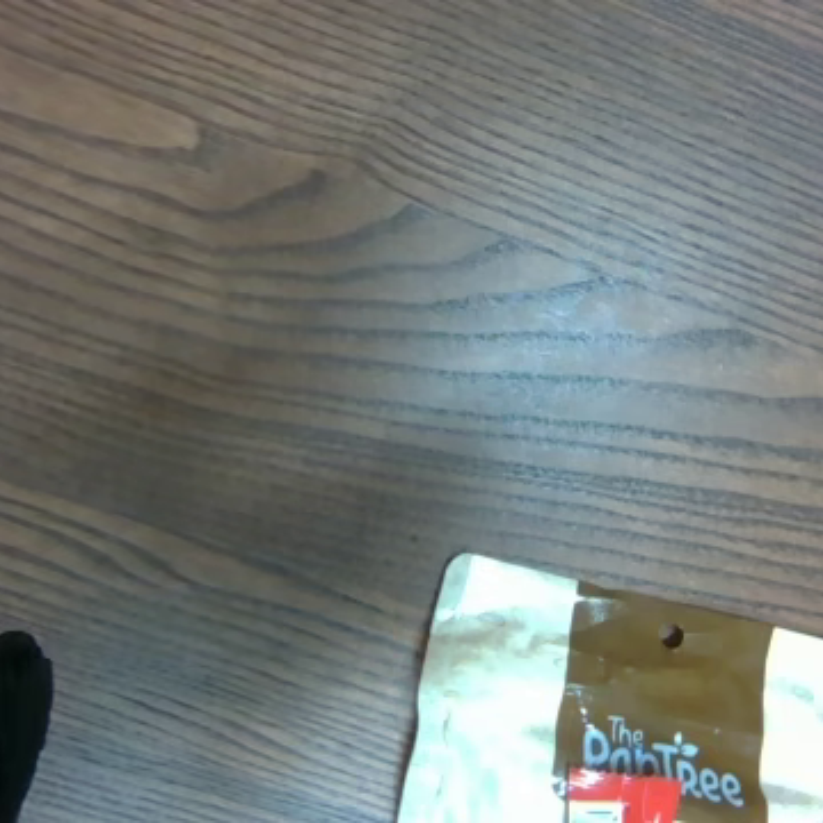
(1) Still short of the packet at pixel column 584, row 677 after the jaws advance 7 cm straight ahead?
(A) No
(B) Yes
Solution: B
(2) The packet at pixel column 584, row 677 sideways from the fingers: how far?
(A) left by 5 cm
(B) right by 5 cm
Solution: B
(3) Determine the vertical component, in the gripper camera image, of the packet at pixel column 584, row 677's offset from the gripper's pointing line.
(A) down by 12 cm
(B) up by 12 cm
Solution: A
